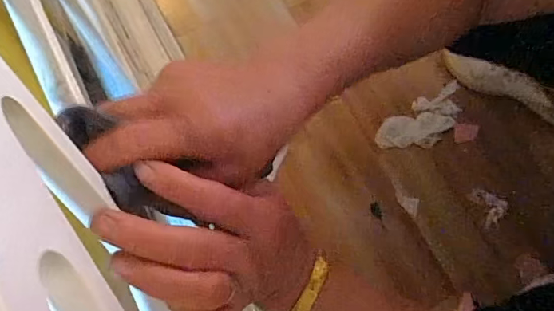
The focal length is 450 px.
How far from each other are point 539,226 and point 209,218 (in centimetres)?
65.2

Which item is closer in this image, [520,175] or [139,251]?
[139,251]

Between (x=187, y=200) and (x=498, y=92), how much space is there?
27.23 inches

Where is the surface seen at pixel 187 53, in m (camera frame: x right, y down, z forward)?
(-0.153, -0.176, 0.781)

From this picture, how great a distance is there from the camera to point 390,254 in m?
0.735

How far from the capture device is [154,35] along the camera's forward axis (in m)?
0.763

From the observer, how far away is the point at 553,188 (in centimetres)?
72.7

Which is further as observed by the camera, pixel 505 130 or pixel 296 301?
pixel 505 130

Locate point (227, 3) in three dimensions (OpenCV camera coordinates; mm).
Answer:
(-89, -272, 812)

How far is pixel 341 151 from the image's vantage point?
0.768 metres

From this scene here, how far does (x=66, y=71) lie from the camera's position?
27.1 cm

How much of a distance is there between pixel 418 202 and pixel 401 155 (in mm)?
82

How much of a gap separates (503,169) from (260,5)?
50.3cm

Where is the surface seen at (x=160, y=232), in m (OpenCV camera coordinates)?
(-0.058, 0.039, 0.228)

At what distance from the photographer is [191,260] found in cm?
23.2

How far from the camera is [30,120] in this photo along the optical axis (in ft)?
0.611

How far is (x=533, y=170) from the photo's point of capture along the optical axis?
744 millimetres

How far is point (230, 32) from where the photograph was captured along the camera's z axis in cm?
79.7

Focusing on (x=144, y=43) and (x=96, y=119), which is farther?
(x=144, y=43)

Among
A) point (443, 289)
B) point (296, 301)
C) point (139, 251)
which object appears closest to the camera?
point (139, 251)

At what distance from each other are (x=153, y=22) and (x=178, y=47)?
61 millimetres

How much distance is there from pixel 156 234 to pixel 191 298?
0.037 meters

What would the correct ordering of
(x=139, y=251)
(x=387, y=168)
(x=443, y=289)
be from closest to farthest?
1. (x=139, y=251)
2. (x=443, y=289)
3. (x=387, y=168)
